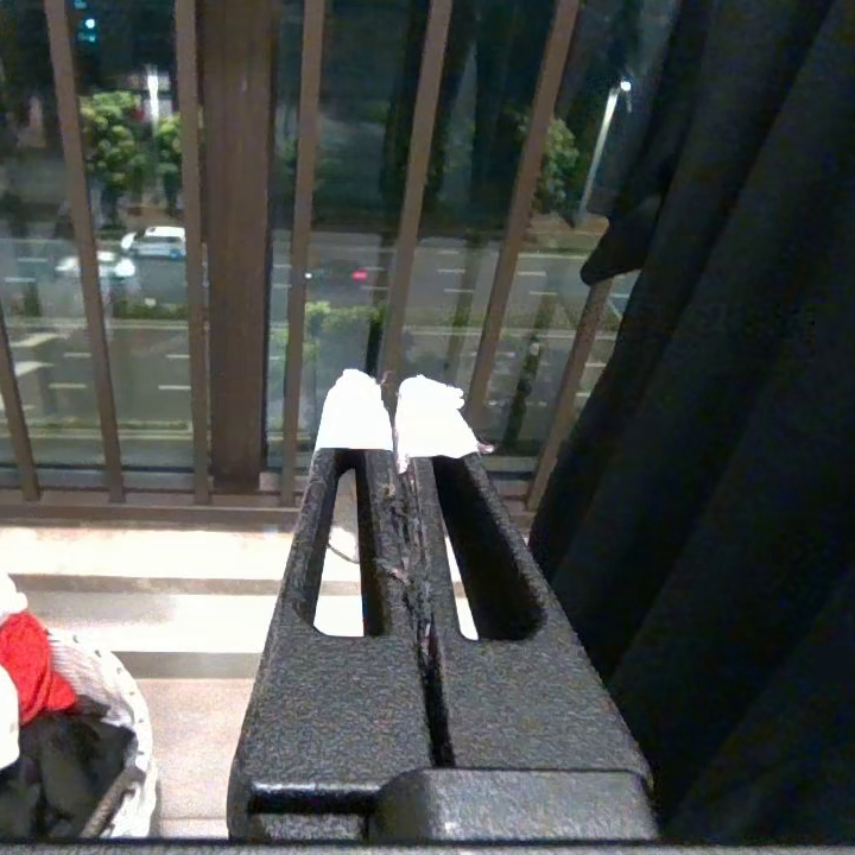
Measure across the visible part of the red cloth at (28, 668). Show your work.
Physical span ≈ 11.1 cm
Opposite edges: (5, 620), (49, 710)
Span in pixels = √((49 − 5)² + (710 − 620)²) = 100 px
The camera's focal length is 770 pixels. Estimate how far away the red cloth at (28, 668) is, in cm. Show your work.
Distance from the camera = focal length × physical span / span in pixels = 770 × 11.1 / 100 = 85.5 cm
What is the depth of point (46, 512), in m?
1.177
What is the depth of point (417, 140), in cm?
86.7
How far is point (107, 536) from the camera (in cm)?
116.6
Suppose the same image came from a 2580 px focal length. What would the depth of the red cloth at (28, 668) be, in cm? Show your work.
Distance from the camera = focal length × physical span / span in pixels = 2580 × 11.1 / 100 = 286.4 cm
